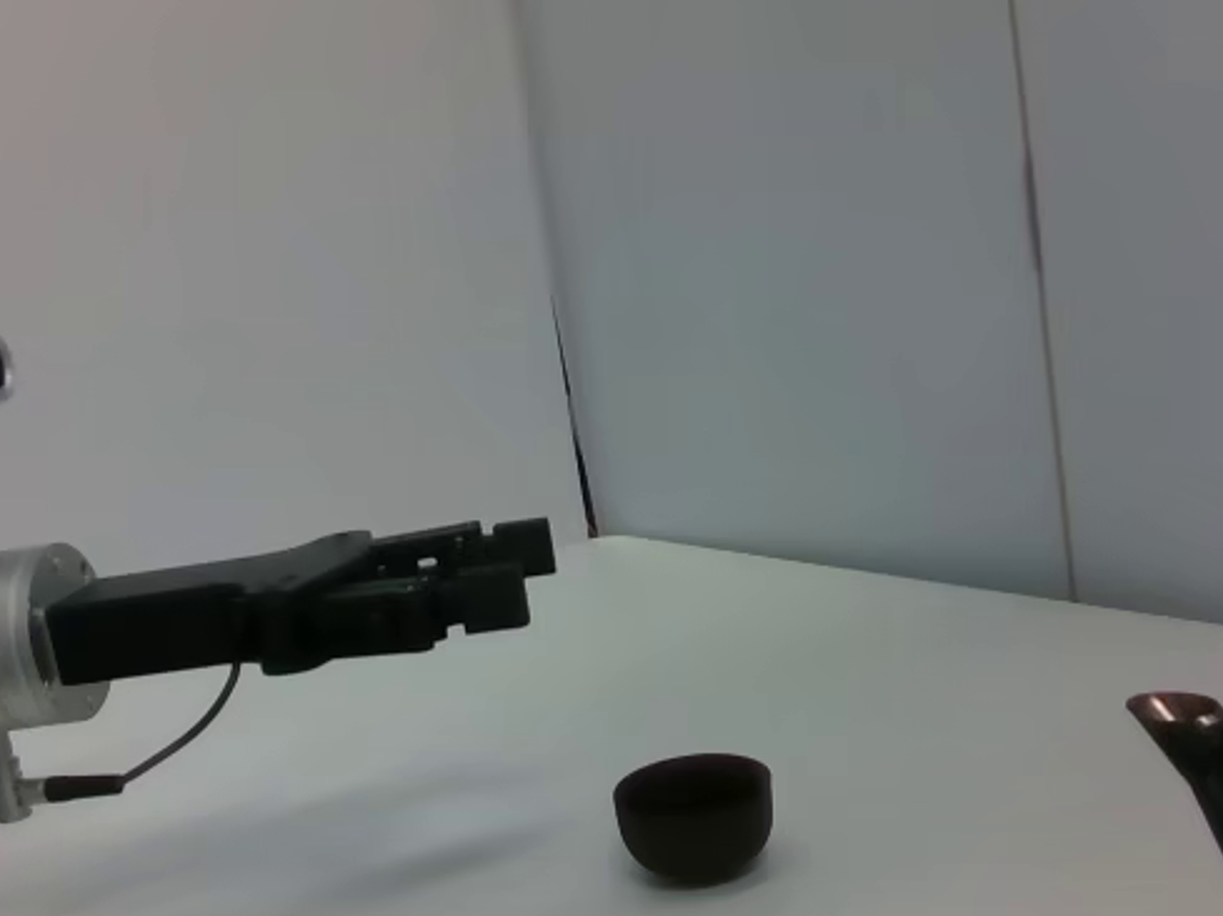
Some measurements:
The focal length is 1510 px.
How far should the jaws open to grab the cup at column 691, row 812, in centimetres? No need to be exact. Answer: 5 centimetres
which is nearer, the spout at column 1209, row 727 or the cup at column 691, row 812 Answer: The spout
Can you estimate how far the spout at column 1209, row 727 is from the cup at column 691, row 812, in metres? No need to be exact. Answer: 0.20 metres
